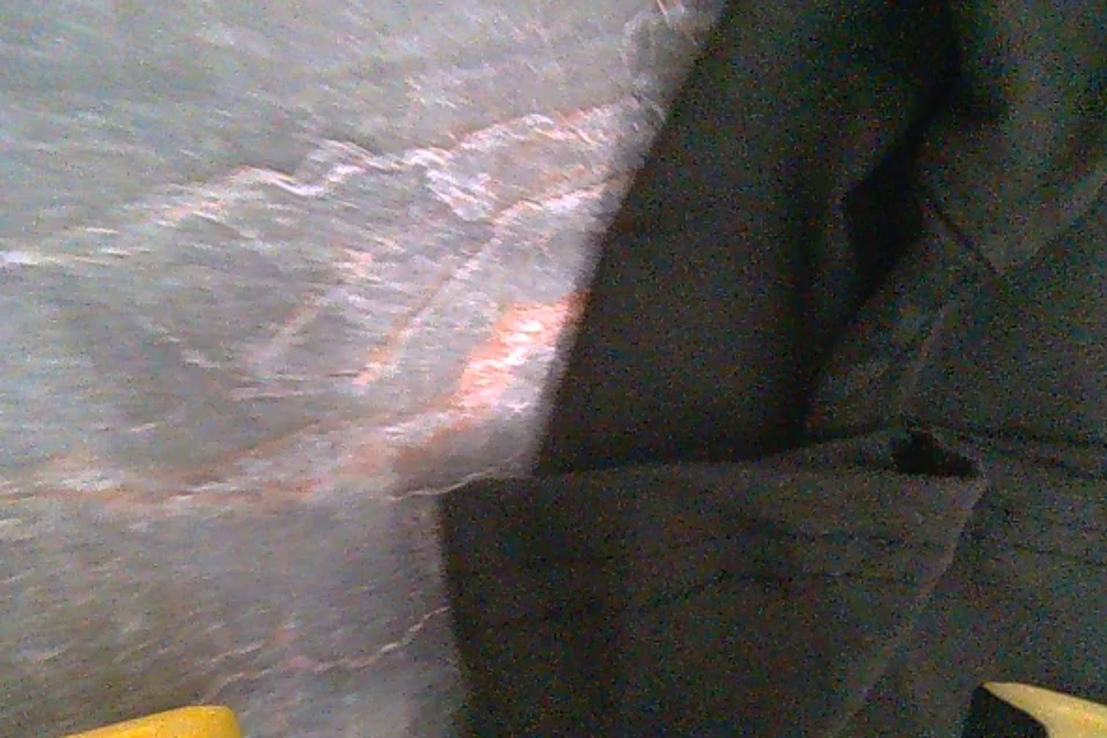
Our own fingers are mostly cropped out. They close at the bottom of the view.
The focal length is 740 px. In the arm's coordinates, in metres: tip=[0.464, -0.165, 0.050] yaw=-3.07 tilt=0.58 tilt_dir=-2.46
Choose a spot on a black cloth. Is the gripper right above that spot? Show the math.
Black cloth: at (984, 178)
Where the gripper would land: (514, 645)
Gap right in the picture ≈ 0.071 m
Gap up in the picture ≈ 0.073 m
Picture right, in the arm's axes = (cos(yaw), sin(yaw)) = (cos(-3.07), sin(-3.07)) = (-0.997, -0.072)
Picture up, in the arm's axes = (-sin(yaw), cos(yaw)) = (0.072, -0.997)
Move = gap right × picture right + gap up × picture up = 0.071 × (-0.997, -0.072) + 0.073 × (0.072, -0.997) = (-0.066, -0.078) m
Target = tip + move = (0.464, -0.165) + (-0.066, -0.078) = (0.398, -0.243) m
Length of the move = √((-0.066)² + (-0.078)²) = 0.102 m
Lined up (within 0.02 m)? 0.102 ≥ 0.02, so no
